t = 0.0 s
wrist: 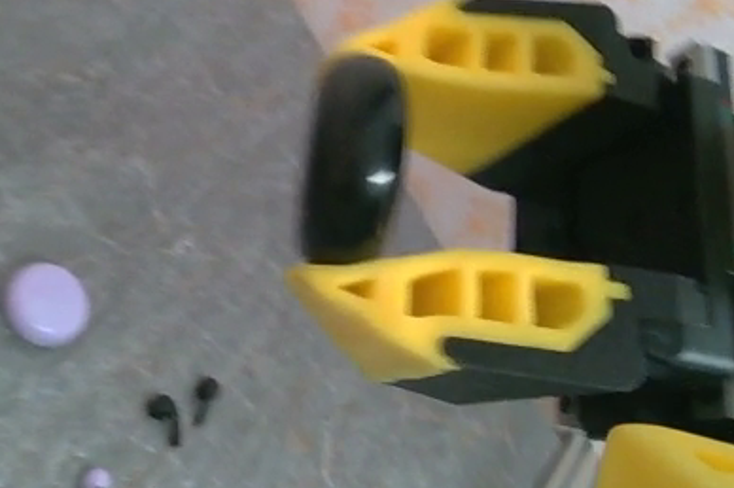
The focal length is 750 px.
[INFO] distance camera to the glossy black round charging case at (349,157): 14.5 centimetres
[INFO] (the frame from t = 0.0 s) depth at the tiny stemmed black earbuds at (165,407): 45.4 centimetres
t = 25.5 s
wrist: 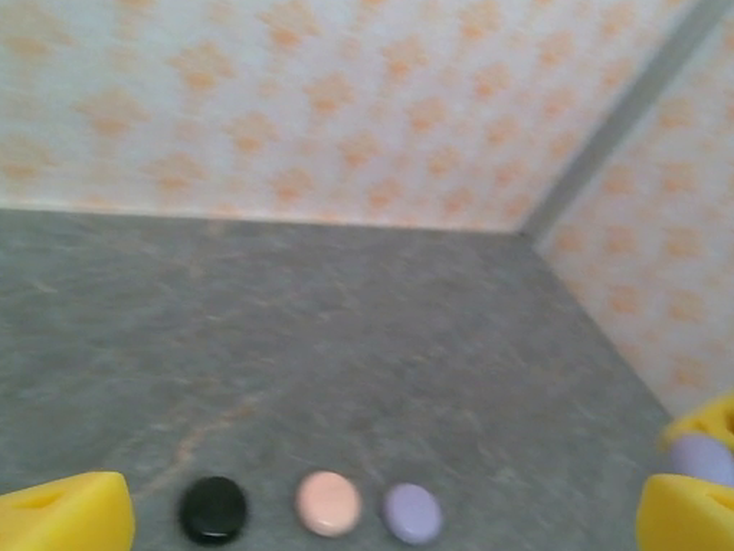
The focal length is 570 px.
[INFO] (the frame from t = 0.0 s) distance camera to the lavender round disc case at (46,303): 42.2 centimetres
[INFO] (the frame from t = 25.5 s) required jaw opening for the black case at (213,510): 4.7 centimetres
